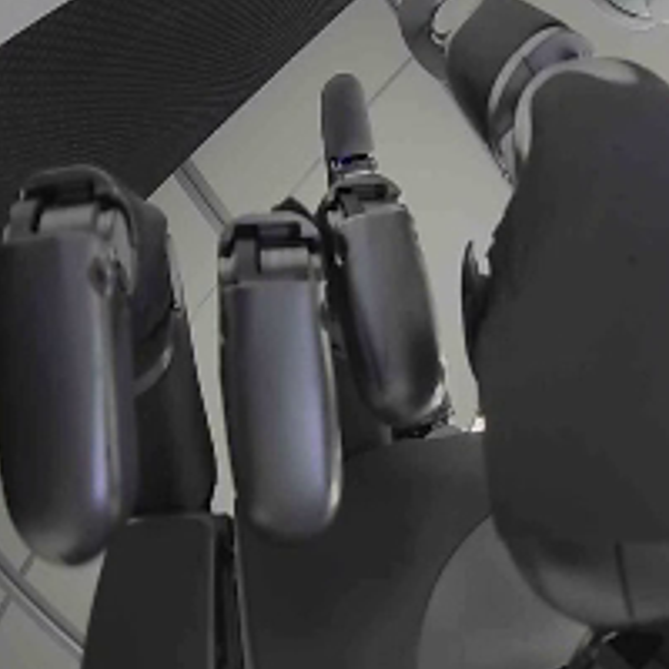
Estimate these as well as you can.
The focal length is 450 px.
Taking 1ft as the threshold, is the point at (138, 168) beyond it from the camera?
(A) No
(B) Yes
B
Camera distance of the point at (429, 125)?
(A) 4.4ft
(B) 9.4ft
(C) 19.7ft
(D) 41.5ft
A
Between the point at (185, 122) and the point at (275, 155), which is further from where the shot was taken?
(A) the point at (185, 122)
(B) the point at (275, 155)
B
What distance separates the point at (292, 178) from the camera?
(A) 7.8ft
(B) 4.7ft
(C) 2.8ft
B
